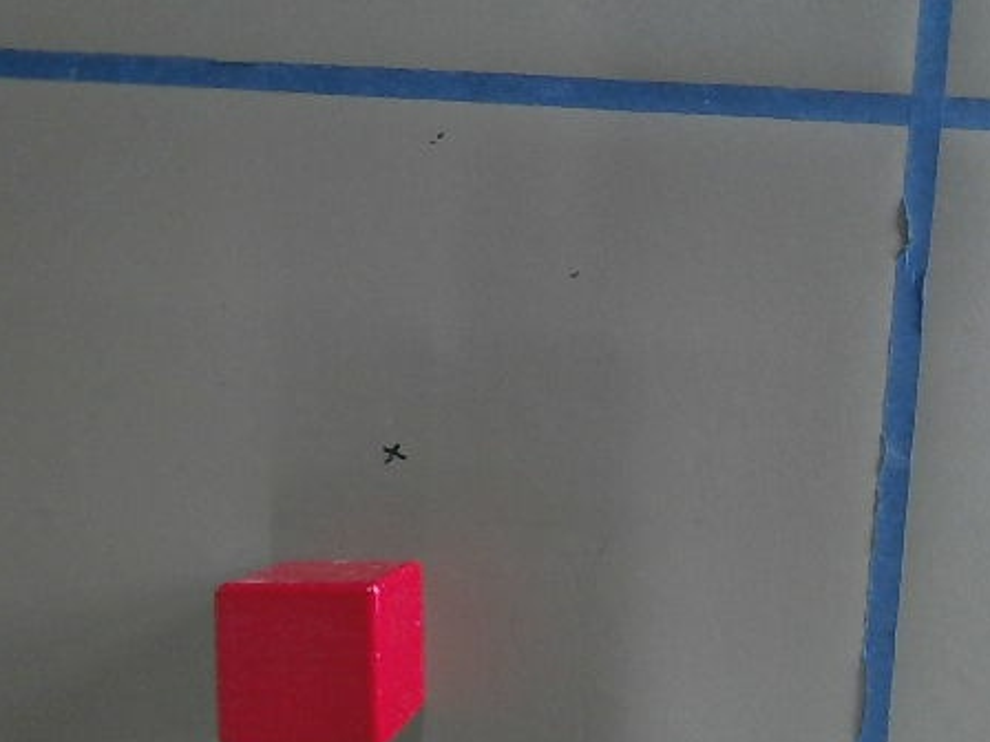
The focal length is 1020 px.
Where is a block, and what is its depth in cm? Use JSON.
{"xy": [317, 639], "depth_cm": 29.5}
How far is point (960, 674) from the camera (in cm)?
33.3
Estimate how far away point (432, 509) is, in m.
0.344
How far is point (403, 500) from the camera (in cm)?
34.4
